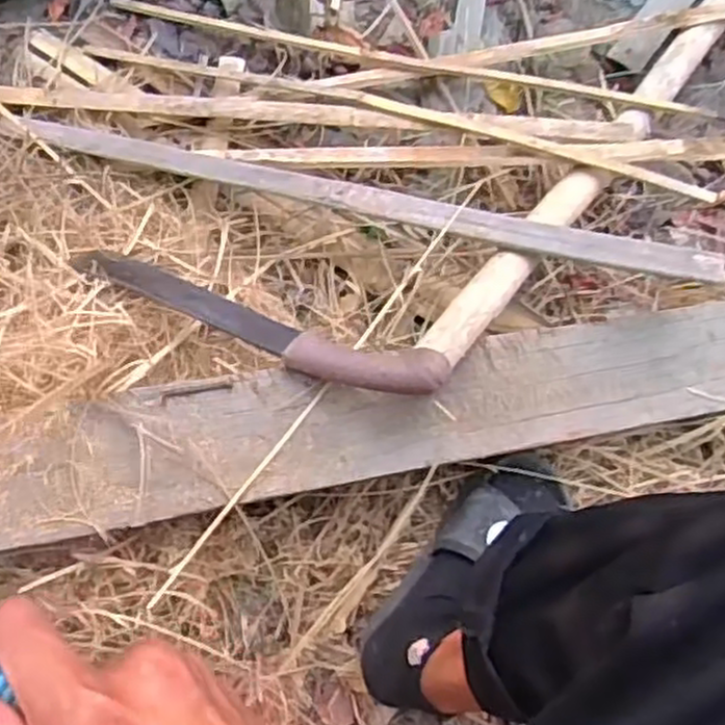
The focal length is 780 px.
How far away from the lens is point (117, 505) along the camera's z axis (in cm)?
60.2

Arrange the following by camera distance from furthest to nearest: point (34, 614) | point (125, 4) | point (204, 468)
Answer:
point (125, 4) → point (204, 468) → point (34, 614)

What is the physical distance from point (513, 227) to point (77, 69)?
0.545 metres

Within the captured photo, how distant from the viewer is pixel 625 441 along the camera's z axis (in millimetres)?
748

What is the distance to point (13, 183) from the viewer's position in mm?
793

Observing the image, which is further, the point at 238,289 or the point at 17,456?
the point at 238,289

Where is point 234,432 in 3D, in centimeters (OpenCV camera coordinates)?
(-10.8, 5.8, 64.0)

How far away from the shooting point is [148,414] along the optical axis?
618 mm

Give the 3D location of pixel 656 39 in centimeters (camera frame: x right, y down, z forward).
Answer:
(35.4, -39.6, 99.1)

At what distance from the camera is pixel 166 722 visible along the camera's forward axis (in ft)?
0.707

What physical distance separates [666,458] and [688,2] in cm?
59.4

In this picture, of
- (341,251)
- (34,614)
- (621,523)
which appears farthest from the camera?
(341,251)

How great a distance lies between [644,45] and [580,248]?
42.8cm

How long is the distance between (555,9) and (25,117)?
2.175 ft

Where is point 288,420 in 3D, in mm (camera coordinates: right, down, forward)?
(-64, 49, 654)

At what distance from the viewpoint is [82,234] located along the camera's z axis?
0.787 meters

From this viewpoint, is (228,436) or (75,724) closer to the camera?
(75,724)

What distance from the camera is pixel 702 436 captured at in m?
0.773

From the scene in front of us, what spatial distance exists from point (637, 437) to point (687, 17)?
0.518 m

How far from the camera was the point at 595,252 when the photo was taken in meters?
0.712

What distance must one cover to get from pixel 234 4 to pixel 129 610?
0.735 metres

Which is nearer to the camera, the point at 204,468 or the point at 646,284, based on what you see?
the point at 204,468

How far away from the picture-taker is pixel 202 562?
2.276 feet
